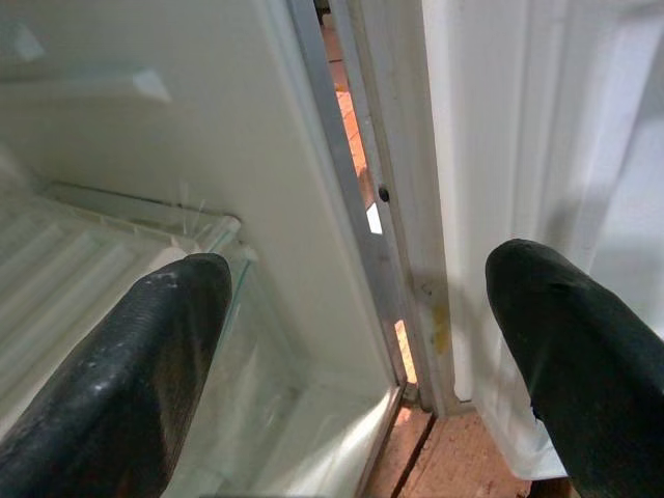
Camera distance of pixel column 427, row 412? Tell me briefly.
Close to 0.427 metres.
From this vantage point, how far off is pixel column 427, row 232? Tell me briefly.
About 0.233 metres.
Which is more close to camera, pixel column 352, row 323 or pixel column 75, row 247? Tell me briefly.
Should be pixel column 75, row 247.
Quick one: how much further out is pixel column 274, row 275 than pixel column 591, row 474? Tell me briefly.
About 0.263 metres further away.
